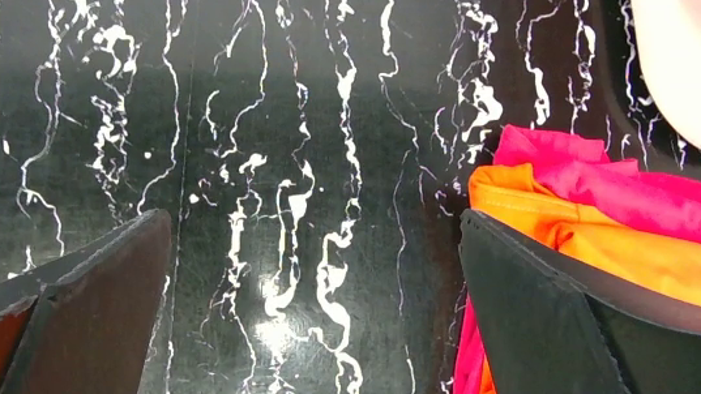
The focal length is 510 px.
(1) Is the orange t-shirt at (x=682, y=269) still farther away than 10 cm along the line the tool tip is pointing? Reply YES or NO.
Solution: NO
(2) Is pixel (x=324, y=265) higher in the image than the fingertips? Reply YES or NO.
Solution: NO.
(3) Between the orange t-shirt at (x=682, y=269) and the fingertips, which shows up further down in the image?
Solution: The orange t-shirt at (x=682, y=269) is further down in the image.
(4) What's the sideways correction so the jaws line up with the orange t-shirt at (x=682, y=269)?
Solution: It's 9.5 in right.
